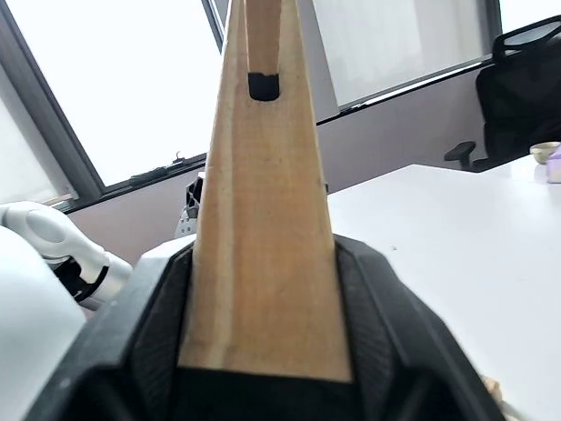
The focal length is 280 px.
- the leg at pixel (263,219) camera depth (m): 0.087
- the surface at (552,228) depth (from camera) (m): 0.454
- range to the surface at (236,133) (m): 0.100
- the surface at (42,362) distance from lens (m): 0.186
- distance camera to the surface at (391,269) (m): 0.070
